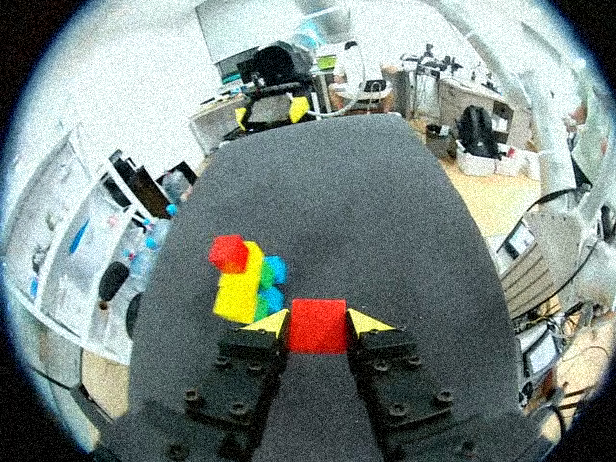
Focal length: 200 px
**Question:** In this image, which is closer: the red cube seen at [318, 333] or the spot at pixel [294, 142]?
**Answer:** The red cube seen at [318, 333].

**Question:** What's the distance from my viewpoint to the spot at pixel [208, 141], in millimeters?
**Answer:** ~2536 mm.

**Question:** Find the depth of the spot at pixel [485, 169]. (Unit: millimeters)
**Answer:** ~1272 mm.

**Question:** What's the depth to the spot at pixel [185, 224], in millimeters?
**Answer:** ~429 mm.

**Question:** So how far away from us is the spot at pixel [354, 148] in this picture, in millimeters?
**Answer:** ~475 mm.

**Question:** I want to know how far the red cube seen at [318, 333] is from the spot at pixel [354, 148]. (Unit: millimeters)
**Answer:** ~472 mm.

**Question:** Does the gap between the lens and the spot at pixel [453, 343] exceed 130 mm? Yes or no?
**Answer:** Yes.

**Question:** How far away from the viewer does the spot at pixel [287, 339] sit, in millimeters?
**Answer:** ~97 mm.

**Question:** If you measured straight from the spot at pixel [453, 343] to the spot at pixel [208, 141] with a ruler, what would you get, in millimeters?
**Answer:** ~3367 mm.

